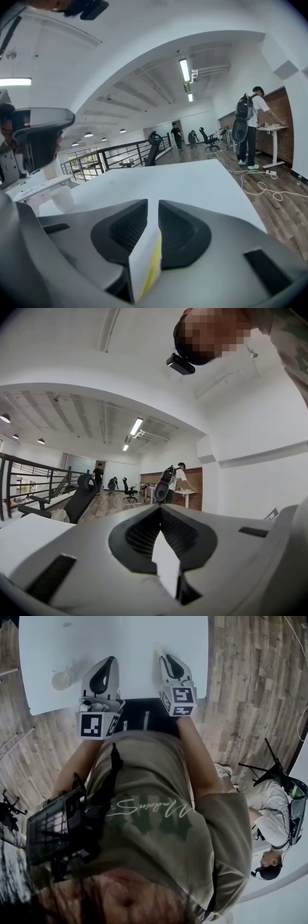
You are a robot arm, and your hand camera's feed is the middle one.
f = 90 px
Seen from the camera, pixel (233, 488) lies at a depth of 141 centimetres.
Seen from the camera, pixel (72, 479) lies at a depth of 342 centimetres.
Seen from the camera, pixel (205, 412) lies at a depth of 195 centimetres.
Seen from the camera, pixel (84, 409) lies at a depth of 273 centimetres.
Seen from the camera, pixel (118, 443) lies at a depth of 536 centimetres.
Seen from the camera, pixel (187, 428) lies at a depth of 165 centimetres.
